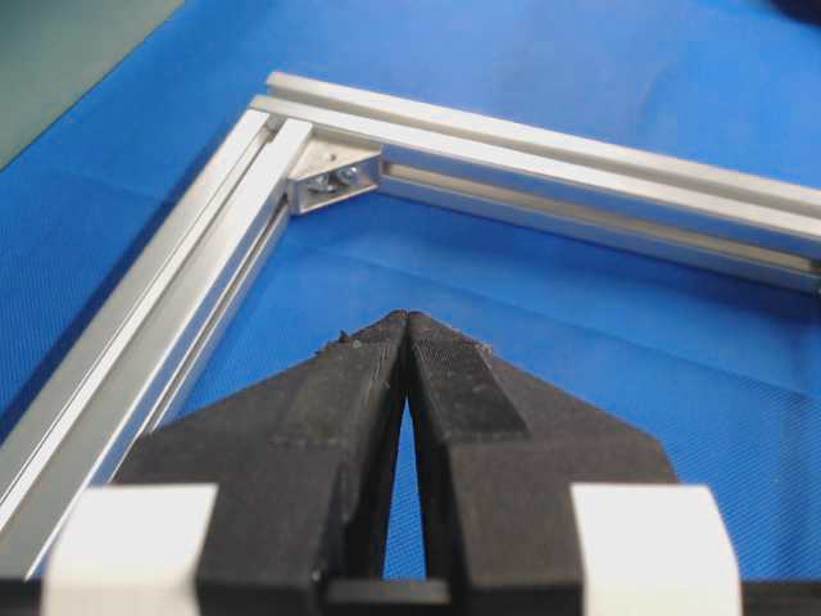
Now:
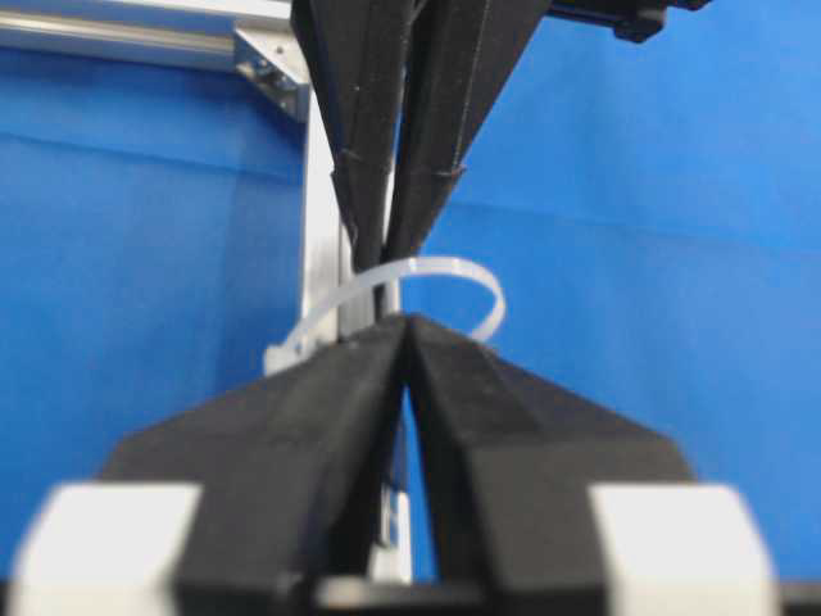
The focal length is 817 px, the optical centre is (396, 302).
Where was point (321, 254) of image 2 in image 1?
out of view
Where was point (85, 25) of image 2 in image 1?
[675, 231]
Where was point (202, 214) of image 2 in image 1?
[804, 451]
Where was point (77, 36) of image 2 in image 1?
[667, 242]
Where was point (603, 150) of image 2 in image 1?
out of view
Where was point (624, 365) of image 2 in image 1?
out of view
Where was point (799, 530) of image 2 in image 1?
out of view
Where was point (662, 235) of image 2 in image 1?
out of view
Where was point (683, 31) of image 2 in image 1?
out of view
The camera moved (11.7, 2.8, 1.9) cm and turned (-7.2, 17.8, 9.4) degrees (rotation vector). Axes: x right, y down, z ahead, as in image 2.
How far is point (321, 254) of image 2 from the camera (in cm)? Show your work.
In image 1: out of view, so can't triangulate
Depth by eye: about 25.9 cm
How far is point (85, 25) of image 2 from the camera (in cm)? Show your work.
In image 1: (675, 231)
Lens distortion: small
Corrected for the turn = (675, 231) rotated by (7.2, -17.8, -9.4) degrees = (392, 109)
Parallax in x = 392 - 85 = 307 px
Pixels from centre = 392 - 396 = -4 px
Depth = (focal length * move right - pixels from centre * move ahead) / parallax = (817 * 11.7 - (-4) * 1.9) / 307 = (9558.9 - (-7.6)) / 307 = 9566.5 / 307 = 31.2 cm
